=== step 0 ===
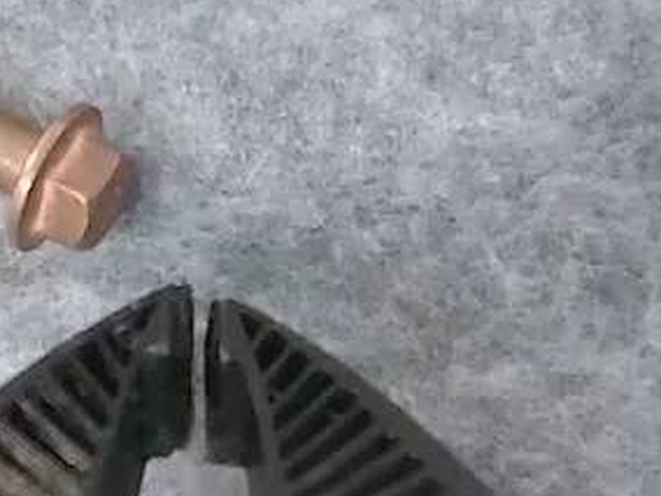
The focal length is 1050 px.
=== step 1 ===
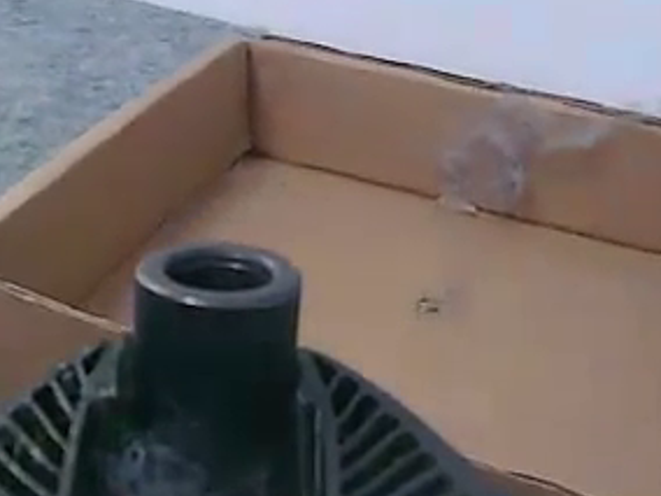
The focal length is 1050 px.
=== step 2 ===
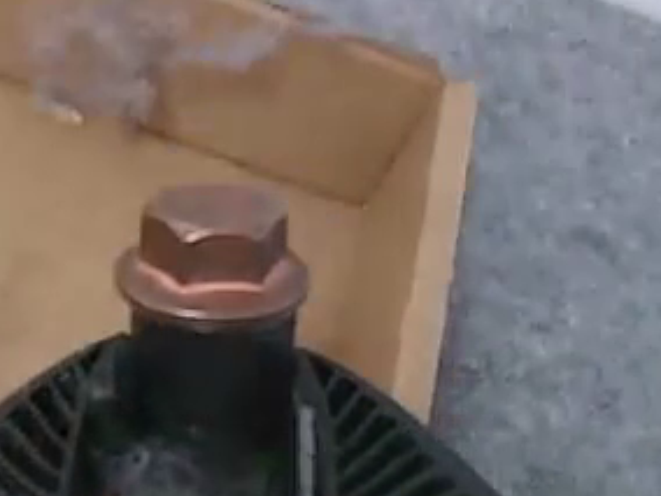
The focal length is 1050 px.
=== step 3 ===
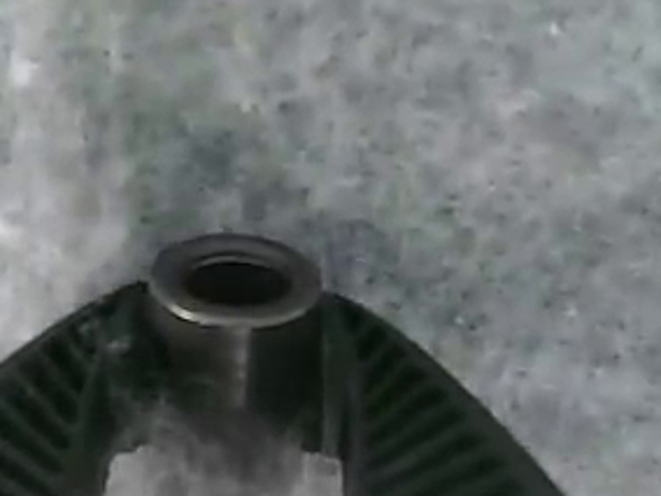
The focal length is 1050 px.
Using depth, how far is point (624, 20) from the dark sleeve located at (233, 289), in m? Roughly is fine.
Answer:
0.05
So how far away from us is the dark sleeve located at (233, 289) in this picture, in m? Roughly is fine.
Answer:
0.12
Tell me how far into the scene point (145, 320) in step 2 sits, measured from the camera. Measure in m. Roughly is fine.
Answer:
0.12
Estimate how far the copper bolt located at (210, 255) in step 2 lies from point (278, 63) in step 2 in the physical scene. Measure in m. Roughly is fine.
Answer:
0.11
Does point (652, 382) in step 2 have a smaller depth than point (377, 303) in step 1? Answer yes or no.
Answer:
Yes.
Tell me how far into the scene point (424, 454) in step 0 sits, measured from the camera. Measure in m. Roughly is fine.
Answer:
0.10
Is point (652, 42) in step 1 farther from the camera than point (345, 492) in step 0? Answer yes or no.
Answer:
Yes.
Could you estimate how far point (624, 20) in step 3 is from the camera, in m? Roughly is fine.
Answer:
0.12
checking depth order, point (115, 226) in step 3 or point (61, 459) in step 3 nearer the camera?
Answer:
point (61, 459) in step 3
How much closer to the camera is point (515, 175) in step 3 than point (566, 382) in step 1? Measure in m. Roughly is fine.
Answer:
0.16
